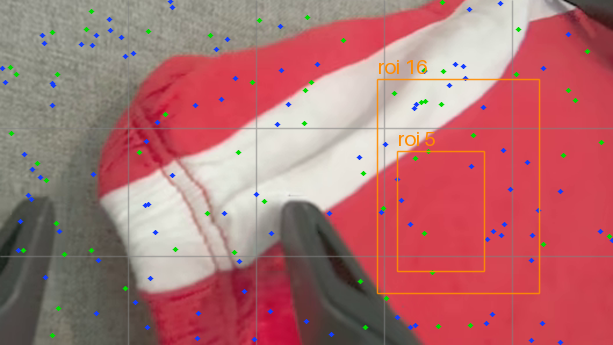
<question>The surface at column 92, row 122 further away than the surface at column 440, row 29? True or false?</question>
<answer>False.</answer>
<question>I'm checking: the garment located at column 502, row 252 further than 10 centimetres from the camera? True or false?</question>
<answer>True.</answer>
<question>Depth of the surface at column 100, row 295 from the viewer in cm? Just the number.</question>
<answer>12.4</answer>
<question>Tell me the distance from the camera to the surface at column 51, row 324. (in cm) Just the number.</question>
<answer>11.5</answer>
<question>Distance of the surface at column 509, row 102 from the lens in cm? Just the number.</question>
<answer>21.6</answer>
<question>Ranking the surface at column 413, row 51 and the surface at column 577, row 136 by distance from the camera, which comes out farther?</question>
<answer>surface at column 577, row 136</answer>
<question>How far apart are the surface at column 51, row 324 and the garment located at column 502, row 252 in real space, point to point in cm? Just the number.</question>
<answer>13.5</answer>
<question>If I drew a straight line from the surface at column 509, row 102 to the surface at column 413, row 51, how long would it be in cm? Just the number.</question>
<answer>5.3</answer>
